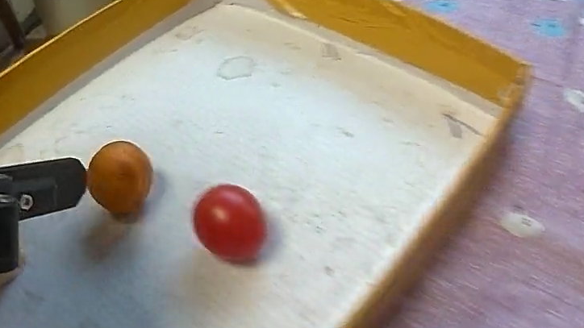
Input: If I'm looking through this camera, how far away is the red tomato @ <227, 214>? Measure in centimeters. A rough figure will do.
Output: About 20 cm from the camera.
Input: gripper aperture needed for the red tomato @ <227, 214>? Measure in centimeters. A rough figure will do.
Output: I'd estimate 3 cm.
